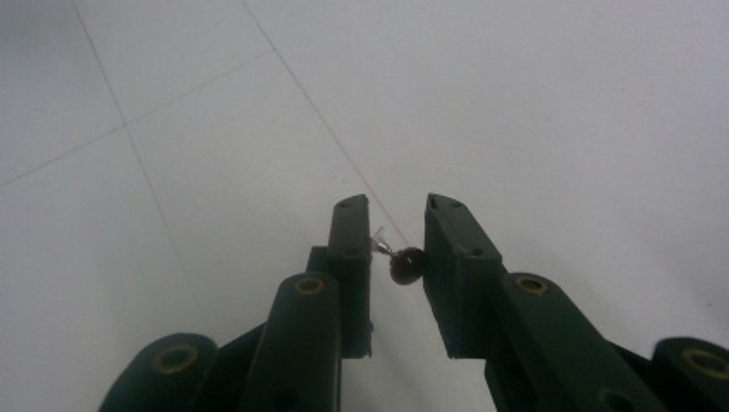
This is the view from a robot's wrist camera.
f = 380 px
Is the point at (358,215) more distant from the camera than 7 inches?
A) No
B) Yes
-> A
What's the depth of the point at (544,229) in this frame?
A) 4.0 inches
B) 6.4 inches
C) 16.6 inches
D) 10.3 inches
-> B
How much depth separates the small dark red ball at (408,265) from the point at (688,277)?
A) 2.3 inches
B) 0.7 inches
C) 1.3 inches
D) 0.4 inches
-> A
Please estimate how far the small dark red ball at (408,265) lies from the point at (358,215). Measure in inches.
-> 0.7 inches
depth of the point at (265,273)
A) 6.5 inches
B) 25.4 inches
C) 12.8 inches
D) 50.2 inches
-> A
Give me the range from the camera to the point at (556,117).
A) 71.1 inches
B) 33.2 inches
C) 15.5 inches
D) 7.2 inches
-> D
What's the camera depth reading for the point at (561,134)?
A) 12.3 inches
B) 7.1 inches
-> B
